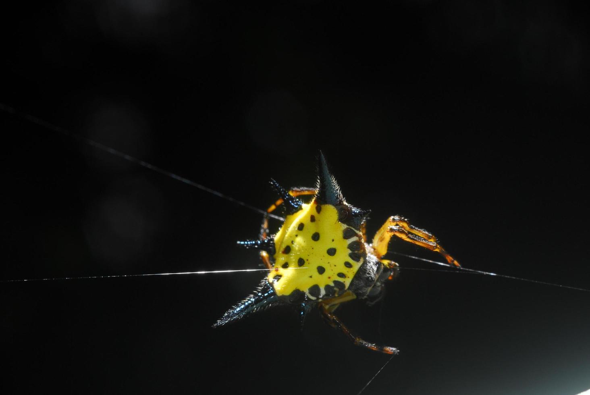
What is the true 3D distance from the spiny orb weaver spider at (326, 254) to the surface at (13, 269) in cm? Answer: 2.3 centimeters
What is the true 3D distance from the surface at (44, 291) to the surface at (348, 330) in cm? Answer: 2.1 centimeters
Please tell me the depth of the spiny orb weaver spider at (326, 254) as seen from the camera. Measure in cm. Answer: 3.5 centimeters
How far into the scene is the surface at (326, 178), counting from the camera in cm? Answer: 3.5 centimeters
